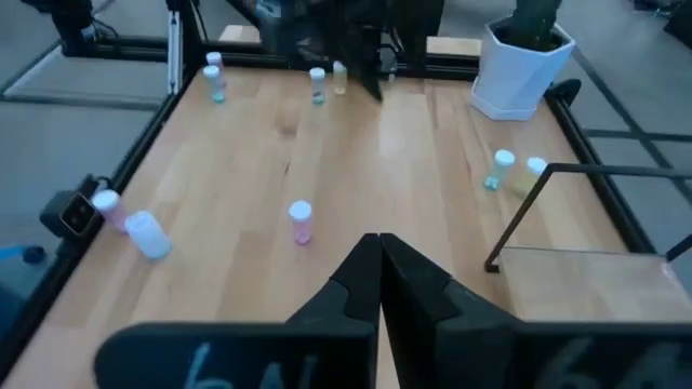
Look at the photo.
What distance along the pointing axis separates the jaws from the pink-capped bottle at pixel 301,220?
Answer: Roughly 11.3 inches.
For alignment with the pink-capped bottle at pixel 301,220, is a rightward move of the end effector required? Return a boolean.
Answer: False
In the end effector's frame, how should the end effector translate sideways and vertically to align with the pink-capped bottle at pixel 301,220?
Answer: Left by 2.5 inches / down by 4.8 inches.
